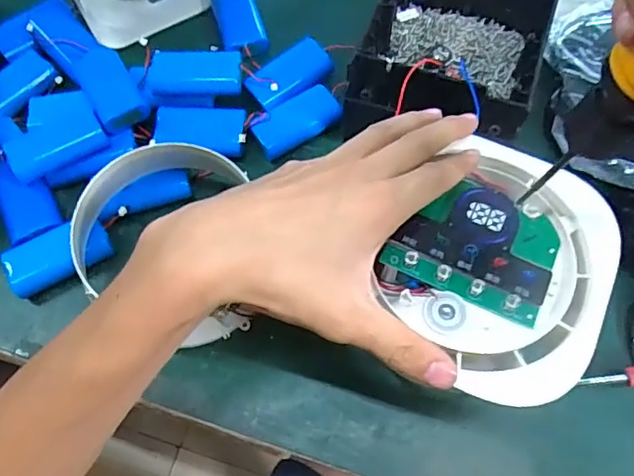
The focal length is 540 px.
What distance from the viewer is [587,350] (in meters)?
0.259

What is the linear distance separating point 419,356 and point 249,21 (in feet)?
1.079

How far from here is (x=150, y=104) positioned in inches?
16.12

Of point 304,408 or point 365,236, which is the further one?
point 304,408

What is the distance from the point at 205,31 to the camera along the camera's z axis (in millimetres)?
475

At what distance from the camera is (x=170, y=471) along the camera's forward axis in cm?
101.4

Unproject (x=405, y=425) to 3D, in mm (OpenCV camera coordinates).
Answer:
(54, 114, 329)

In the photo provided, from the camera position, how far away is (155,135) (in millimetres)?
402

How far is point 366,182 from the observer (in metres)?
0.253

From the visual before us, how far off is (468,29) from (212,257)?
0.996 feet

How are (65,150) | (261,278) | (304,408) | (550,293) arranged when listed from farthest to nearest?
(65,150) → (304,408) → (550,293) → (261,278)

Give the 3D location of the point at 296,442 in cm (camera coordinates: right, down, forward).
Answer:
(-1.2, 12.3, 32.6)

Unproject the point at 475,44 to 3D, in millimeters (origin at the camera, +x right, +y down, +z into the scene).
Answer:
(120, -147, 410)

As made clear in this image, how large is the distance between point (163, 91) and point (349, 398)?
0.871 feet

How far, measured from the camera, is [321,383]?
0.342m

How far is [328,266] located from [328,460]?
0.146 meters

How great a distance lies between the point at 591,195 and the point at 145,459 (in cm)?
94.8

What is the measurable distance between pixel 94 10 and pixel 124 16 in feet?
0.079

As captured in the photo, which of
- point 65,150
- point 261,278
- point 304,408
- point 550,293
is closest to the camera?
point 261,278

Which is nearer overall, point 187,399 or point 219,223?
point 219,223

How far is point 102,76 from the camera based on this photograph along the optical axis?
41.2 cm

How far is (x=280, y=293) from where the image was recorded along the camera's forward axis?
23.3 centimetres

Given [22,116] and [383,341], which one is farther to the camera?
[22,116]
